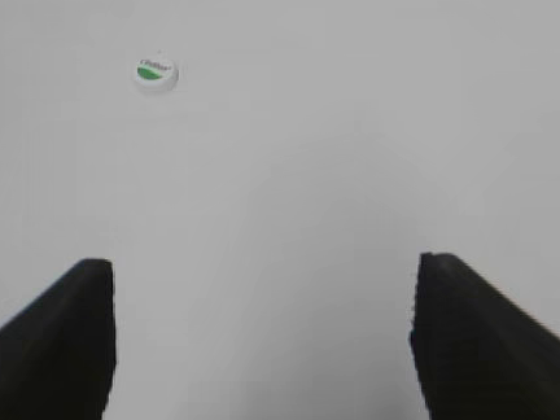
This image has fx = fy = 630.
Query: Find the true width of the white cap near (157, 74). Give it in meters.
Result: about 0.030m
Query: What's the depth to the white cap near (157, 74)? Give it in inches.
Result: about 17.9in
